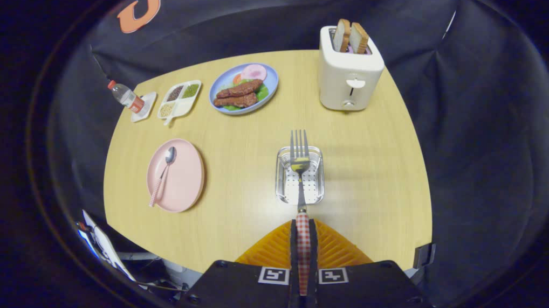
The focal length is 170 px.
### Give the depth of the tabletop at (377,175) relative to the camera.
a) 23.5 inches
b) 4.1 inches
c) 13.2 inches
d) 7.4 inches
c

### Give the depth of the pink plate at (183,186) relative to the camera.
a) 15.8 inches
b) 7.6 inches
a

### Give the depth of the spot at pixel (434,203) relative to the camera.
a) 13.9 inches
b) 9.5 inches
a

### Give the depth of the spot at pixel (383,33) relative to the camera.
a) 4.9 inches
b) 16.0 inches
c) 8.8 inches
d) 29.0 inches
b

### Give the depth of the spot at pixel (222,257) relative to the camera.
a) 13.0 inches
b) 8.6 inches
a

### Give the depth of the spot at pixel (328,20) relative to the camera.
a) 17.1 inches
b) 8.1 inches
a

